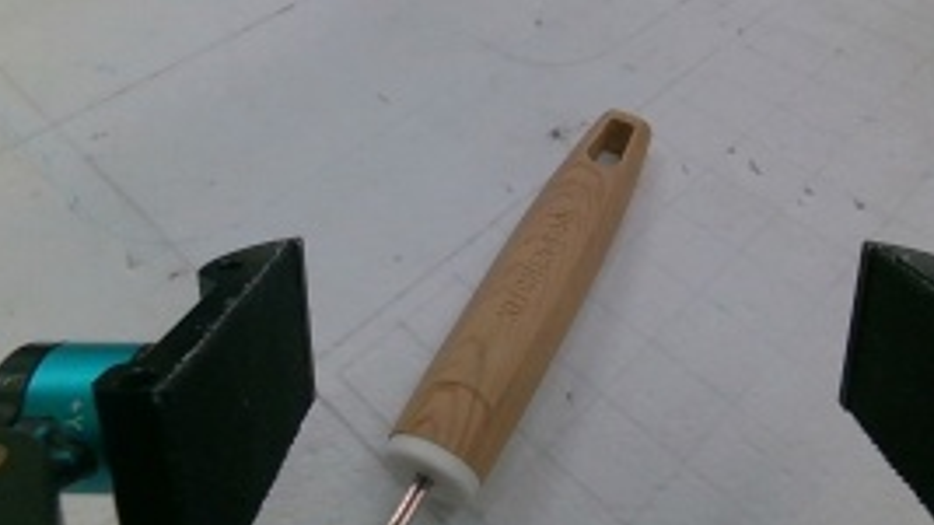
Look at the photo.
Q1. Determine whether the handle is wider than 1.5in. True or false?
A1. false

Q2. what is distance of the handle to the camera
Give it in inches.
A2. around 6.0in

